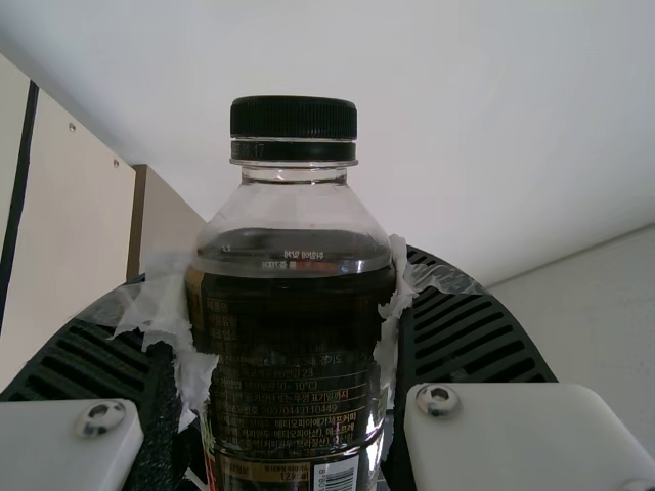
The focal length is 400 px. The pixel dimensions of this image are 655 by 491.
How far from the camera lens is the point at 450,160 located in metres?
0.79

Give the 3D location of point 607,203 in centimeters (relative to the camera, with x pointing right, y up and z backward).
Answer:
(72.8, 9.4, -102.7)

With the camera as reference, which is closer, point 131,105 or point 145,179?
point 131,105

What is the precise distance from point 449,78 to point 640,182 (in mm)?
667

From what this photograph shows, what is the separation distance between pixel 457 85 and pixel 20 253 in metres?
0.65

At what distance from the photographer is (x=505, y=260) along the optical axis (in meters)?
1.40

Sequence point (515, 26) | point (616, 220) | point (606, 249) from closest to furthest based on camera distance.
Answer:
point (515, 26)
point (616, 220)
point (606, 249)

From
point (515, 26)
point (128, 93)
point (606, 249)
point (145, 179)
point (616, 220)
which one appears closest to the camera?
point (515, 26)

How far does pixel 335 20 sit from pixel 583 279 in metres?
1.39

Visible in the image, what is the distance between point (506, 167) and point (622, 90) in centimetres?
24.1

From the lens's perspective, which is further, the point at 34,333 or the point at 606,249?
the point at 606,249

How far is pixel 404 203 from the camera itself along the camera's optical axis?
96.8cm

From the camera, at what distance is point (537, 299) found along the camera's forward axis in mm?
1600

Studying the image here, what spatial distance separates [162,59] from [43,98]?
18.0 centimetres

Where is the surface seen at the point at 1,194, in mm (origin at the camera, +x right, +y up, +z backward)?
(-405, 55, -490)

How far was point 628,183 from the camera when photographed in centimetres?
93.0

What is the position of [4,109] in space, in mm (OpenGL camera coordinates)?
(-404, 162, -495)

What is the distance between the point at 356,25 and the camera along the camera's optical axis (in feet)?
1.61

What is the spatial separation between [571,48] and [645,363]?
1193mm

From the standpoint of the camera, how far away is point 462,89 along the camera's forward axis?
0.60m

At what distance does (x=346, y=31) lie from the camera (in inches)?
19.65

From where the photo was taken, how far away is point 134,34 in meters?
0.51

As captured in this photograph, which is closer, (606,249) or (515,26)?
(515,26)
